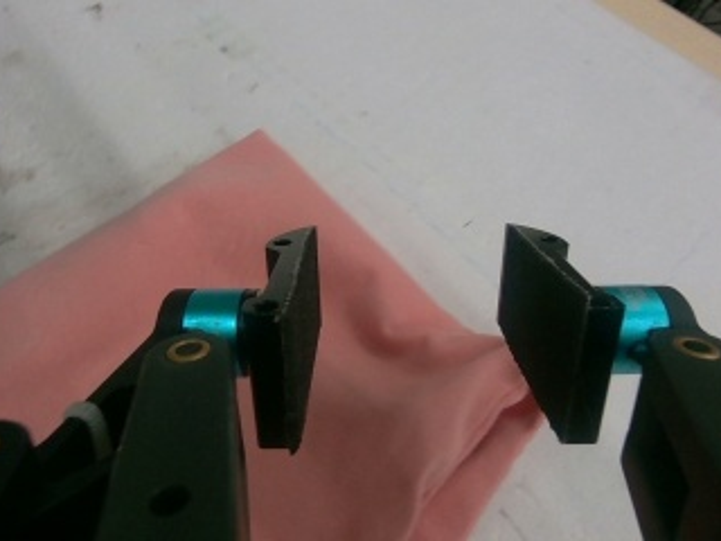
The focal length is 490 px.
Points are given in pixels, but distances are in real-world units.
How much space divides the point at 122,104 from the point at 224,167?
6.3cm

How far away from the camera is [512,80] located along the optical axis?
0.852 feet

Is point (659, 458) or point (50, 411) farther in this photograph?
point (50, 411)

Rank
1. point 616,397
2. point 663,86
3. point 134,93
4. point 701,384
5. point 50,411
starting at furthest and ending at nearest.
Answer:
1. point 663,86
2. point 134,93
3. point 616,397
4. point 50,411
5. point 701,384

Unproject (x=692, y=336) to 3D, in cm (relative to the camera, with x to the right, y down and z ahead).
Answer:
(5.1, 1.0, 7.5)

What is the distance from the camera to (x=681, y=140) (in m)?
0.25

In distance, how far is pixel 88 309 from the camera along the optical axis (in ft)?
0.57

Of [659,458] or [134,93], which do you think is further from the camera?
[134,93]

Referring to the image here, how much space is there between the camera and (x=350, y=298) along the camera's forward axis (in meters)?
0.18

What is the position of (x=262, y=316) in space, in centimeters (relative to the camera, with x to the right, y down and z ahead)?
(-1.6, 0.8, 8.0)

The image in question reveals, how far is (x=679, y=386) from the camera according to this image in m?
0.06

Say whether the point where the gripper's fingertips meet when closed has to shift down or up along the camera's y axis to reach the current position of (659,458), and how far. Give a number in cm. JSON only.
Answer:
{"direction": "down", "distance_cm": 1.8}

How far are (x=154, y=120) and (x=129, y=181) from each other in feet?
0.12

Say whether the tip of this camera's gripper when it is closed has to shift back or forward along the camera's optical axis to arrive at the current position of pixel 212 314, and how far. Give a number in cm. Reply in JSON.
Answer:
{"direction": "back", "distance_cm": 2.7}

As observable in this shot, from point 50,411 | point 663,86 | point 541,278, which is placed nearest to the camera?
point 541,278

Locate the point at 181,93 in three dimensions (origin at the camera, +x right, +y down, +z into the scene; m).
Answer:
(-0.085, -0.084, 0.231)

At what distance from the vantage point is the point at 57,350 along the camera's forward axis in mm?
165

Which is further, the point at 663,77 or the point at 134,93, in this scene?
the point at 663,77

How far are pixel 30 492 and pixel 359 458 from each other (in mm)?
113

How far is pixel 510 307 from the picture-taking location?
0.12 metres

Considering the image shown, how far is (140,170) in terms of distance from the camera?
0.21 metres

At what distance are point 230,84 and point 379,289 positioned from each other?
130 mm

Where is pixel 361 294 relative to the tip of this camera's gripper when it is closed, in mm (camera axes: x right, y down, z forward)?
(-9, 0, 72)

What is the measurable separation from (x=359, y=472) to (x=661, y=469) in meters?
0.10

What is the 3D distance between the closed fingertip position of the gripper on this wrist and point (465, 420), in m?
0.07

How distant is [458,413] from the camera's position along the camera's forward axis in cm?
15.7
